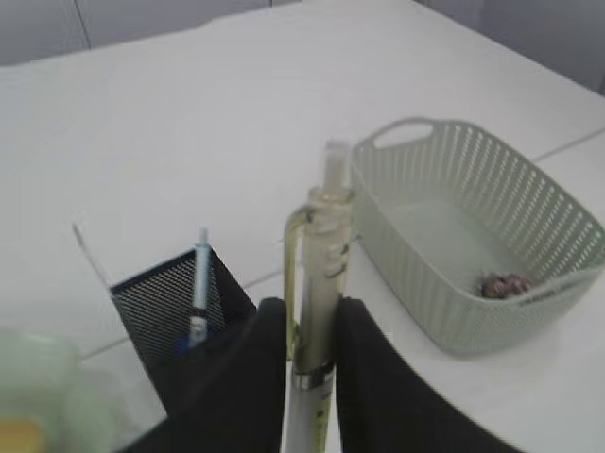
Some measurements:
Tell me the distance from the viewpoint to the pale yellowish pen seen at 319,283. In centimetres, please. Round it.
11
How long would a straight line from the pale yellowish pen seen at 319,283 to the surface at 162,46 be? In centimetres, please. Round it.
78
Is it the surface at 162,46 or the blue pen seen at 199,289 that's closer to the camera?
blue pen seen at 199,289
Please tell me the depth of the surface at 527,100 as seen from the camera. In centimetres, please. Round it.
66
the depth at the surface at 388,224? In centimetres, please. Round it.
37
